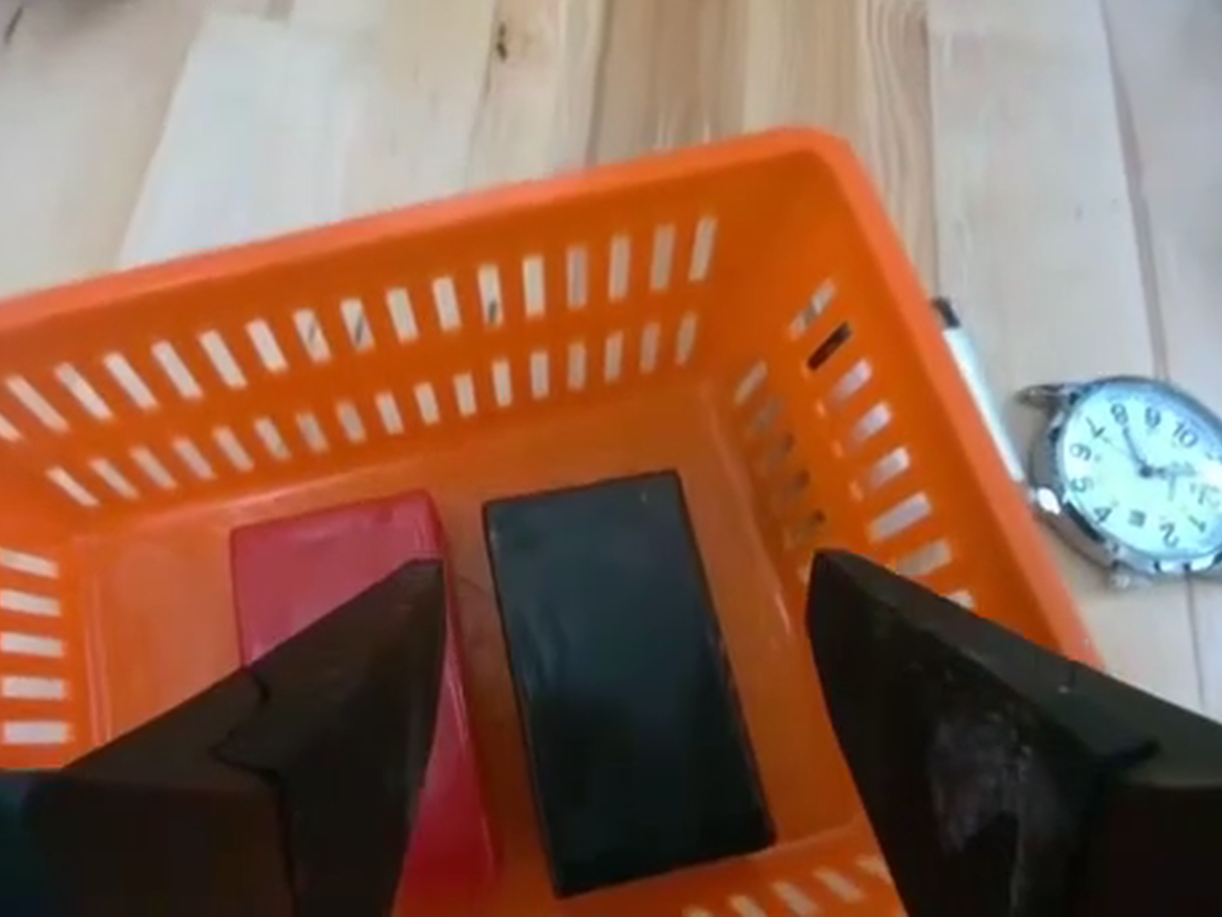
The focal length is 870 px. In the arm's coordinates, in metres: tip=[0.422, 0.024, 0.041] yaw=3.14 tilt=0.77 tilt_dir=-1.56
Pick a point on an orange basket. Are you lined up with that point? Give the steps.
Orange basket: pixel (20, 380)
Where the gripper would land if lowered vertically: (626, 643)
Gap right in the picture ≈ -0.088 m
Gap up in the picture ≈ 0.032 m
Picture right, in the arm's axes = (cos(yaw), sin(yaw)) = (cos(3.14), sin(3.14)) = (-1.000, 0.002)
Picture up, in the arm's axes = (-sin(yaw), cos(yaw)) = (-0.002, -1.000)
Move = gap right × picture right + gap up × picture up = -0.088 × (-1.000, 0.002) + 0.032 × (-0.002, -1.000) = (0.088, -0.032) m
New position = tip + move = (0.422, 0.024) + (0.088, -0.032) = (0.510, -0.008) m
Length of the move = √(0.088² + (-0.032)²) = 0.094 m
Lined up (within 0.02 m)? 0.094 ≥ 0.02, so no
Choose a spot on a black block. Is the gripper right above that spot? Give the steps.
Black block: pixel (621, 677)
Where the gripper would land if lowered vertically: (626, 643)
Gap right in the picture ≈ -0.001 m
Gap up in the picture ≈ -0.005 m
Picture right, in the arm's axes = (cos(yaw), sin(yaw)) = (cos(3.14), sin(3.14)) = (-1.000, 0.002)
Picture up, in the arm's axes = (-sin(yaw), cos(yaw)) = (-0.002, -1.000)
Move = gap right × picture right + gap up × picture up = -0.001 × (-1.000, 0.002) + (-0.005) × (-0.002, -1.000) = (0.001, 0.005) m
New position = tip + move = (0.422, 0.024) + (0.001, 0.005) = (0.423, 0.029) m
Length of the move = √(0.001² + 0.005²) = 0.005 m
Lined up (within 0.02 m)? 0.005 < 0.02, so yes
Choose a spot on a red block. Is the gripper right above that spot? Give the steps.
Red block: pixel (330, 560)
Where the gripper would land if lowered vertically: (626, 643)
Gap right in the picture ≈ -0.049 m
Gap up in the picture ≈ 0.014 m
Picture right, in the arm's axes = (cos(yaw), sin(yaw)) = (cos(3.14), sin(3.14)) = (-1.000, 0.002)
Picture up, in the arm's axes = (-sin(yaw), cos(yaw)) = (-0.002, -1.000)
Move = gap right × picture right + gap up × picture up = -0.049 × (-1.000, 0.002) + 0.014 × (-0.002, -1.000) = (0.049, -0.014) m
New position = tip + move = (0.422, 0.024) + (0.049, -0.014) = (0.471, 0.010) m
Length of the move = √(0.049² + (-0.014)²) = 0.051 m
Lined up (within 0.02 m)? 0.051 ≥ 0.02, so no
